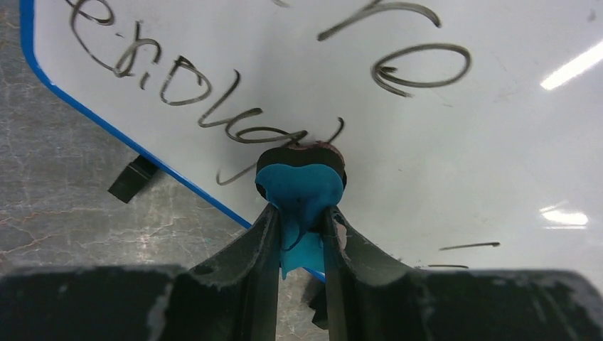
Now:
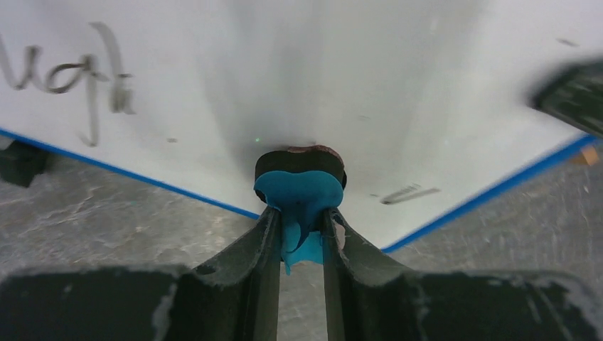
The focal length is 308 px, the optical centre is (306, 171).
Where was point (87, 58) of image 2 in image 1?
[302, 133]
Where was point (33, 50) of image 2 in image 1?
[259, 112]
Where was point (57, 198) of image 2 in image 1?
[138, 217]
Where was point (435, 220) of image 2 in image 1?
hidden
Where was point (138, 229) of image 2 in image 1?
hidden
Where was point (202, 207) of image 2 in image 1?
hidden
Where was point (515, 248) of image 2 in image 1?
out of view
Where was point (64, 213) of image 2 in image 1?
[137, 233]
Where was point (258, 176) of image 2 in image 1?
moved
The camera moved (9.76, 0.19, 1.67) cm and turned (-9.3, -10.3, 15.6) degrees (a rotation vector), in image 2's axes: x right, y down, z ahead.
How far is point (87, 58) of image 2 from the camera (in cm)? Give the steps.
Match in image 1: (302, 133)
Lens distortion: small
With the camera's turn undone = (302, 133) rotated by (9.3, 10.3, -15.6) degrees = (340, 75)
Shift in x = 340 - 87 = 253 px
Pixels from centre = 340 - 306 = 34 px
Depth = (focal length * move right - pixels from centre * move ahead) / shift = (308 * 9.76 - 34 * 1.67) / 253 = (3006.08 - 56.78) / 253 = 2949.3 / 253 = 11.7 cm
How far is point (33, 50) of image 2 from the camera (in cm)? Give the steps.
Match in image 1: (259, 112)
Lens distortion: small
With the camera's turn undone = (259, 112) rotated by (9.3, 10.3, -15.6) degrees = (292, 68)
Shift in x = 292 - 33 = 259 px
Pixels from centre = 292 - 306 = -14 px
Depth = (focal length * move right - pixels from centre * move ahead) / shift = (308 * 9.76 - (-14) * 1.67) / 259 = (3006.08 - (-23.38)) / 259 = 3029.46 / 259 = 11.7 cm
